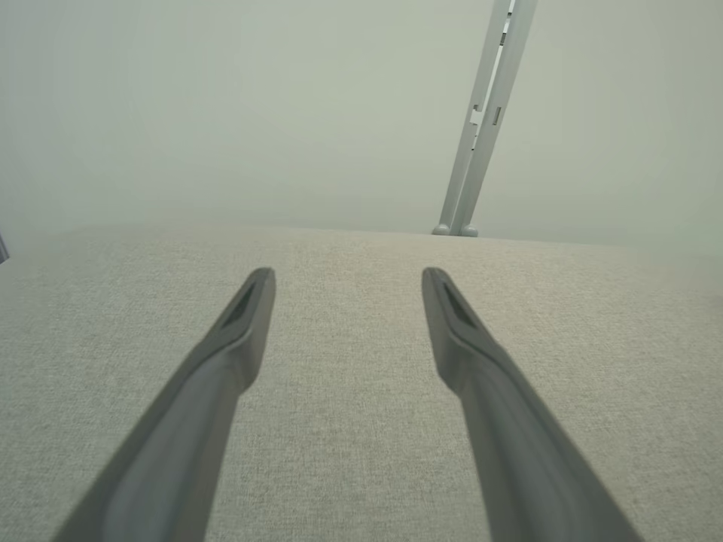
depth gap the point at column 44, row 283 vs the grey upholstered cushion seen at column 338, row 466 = 10.6 cm.
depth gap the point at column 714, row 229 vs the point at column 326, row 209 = 13.2 cm.
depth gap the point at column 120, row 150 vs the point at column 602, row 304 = 26.2 cm.
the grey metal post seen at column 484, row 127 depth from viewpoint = 74.2 cm.
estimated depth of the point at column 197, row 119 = 64.8 cm.
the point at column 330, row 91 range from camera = 66.0 cm.
